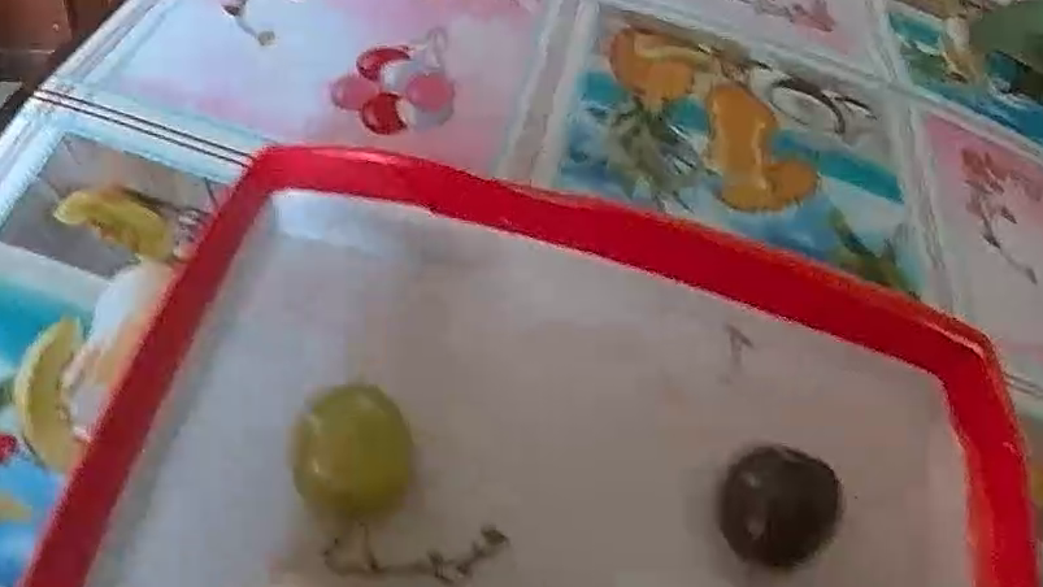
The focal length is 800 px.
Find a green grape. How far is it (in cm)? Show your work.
Pixel: (352, 440)
Endpoints: (352, 383), (352, 521)
Apparent span = 521 - 383 = 138 px
Physical span ≈ 2.7 cm
Depth = focal length × physical span / apparent span = 800 × 2.7 / 138 = 15.7 cm
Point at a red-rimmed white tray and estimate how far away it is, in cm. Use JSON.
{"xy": [576, 359], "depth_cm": 19.1}
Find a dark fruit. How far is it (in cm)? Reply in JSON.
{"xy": [777, 505], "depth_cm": 15.3}
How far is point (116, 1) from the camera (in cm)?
24.3
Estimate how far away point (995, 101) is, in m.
0.294
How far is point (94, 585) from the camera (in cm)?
14.6
